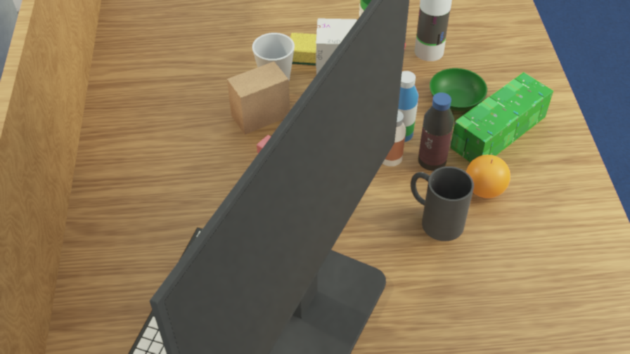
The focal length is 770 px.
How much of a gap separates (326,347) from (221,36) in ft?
2.517

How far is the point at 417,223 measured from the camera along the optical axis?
51.65 inches

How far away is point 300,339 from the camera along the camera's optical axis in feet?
3.806

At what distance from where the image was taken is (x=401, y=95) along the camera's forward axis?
1354 millimetres

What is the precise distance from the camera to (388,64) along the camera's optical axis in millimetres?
1097

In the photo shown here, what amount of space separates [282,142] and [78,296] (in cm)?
57.5

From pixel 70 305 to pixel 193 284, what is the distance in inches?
22.01

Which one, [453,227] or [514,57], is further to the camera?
[514,57]

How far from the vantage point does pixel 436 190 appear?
1.289m

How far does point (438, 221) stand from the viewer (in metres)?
1.253

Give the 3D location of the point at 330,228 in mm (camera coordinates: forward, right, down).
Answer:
(1115, 22, 74)

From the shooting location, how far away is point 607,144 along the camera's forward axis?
253.2 cm

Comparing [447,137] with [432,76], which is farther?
[432,76]

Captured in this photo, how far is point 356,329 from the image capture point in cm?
117.0

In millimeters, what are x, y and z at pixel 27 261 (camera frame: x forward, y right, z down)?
(1105, -411, 121)

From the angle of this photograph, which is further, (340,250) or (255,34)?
(255,34)

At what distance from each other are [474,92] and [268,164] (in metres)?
0.805

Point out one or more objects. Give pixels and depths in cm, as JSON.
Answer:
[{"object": "bottle", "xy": [436, 133], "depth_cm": 131.6}, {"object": "monitor", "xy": [296, 215], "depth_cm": 95.0}, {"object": "cup", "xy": [274, 50], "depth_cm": 153.3}, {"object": "box", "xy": [501, 118], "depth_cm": 137.5}]
